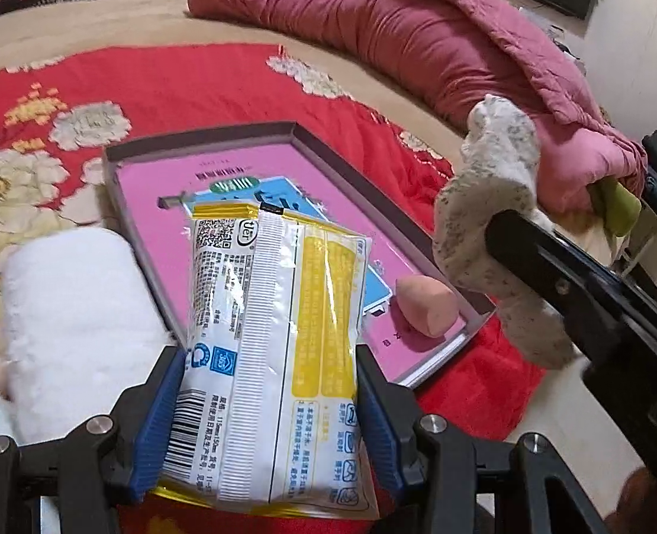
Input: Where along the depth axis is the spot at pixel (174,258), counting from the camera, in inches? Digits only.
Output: 9.9
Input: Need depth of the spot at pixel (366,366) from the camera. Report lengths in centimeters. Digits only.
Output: 10.5
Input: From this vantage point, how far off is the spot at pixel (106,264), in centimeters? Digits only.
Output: 15.8
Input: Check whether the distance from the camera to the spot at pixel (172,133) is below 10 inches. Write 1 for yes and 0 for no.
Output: 0
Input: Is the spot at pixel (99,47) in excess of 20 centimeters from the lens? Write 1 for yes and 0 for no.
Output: 1
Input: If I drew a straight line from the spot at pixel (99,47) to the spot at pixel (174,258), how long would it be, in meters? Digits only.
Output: 0.661
